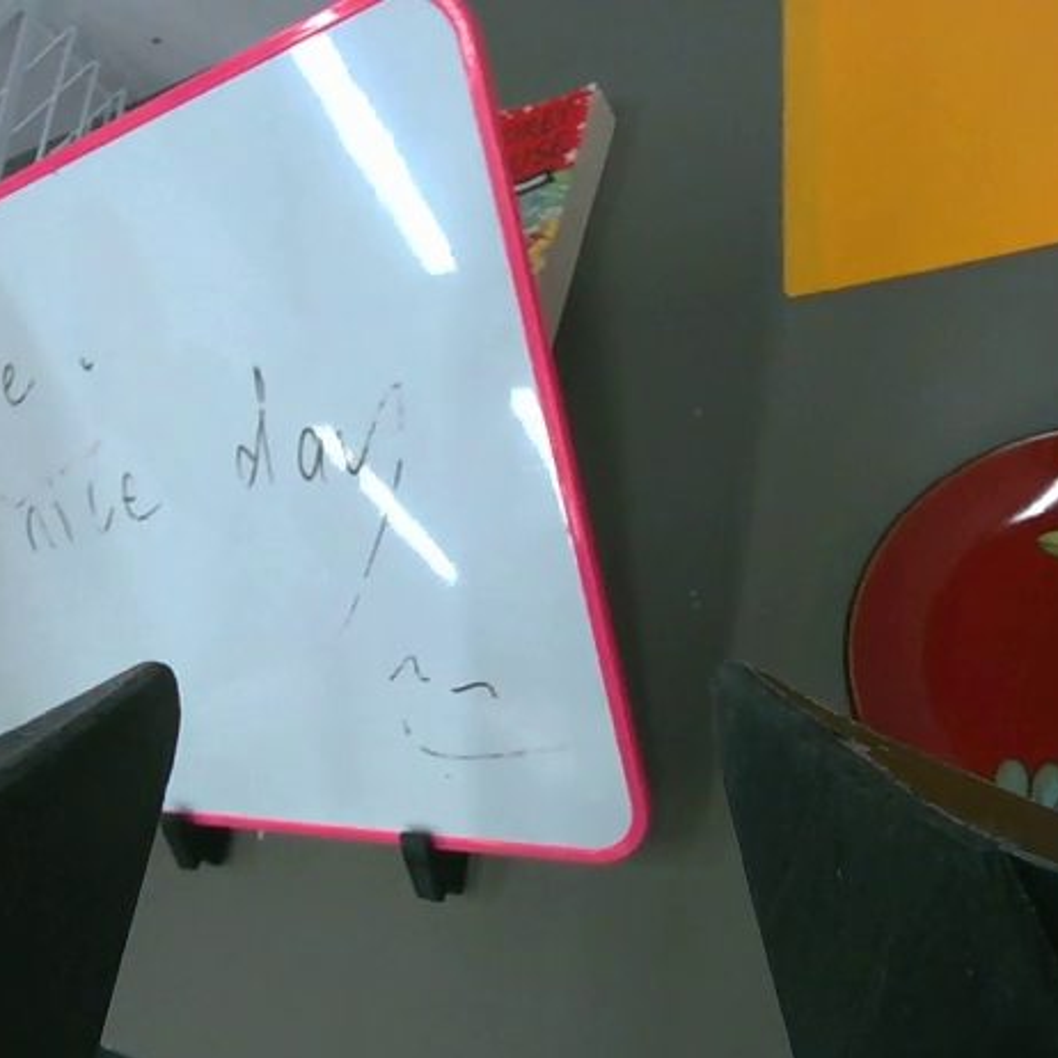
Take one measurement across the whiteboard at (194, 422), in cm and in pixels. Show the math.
Actual size ≈ 29.5 cm
Endpoints: (126, 118), (286, 828)
Apparent size = √((286 − 126)² + (828 − 118)²) = 728 px
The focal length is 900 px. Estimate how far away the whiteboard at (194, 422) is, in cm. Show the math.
Depth = focal length × actual size ÷ apparent size = 900 × 29.5 ÷ 728 = 36.5 cm
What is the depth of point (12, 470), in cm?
41.8
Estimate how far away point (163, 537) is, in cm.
38.1
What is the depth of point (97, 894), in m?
0.116
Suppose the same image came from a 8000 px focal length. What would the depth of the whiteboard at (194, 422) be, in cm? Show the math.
Depth = focal length × actual size ÷ apparent size = 8000 × 29.5 ÷ 728 = 324.2 cm
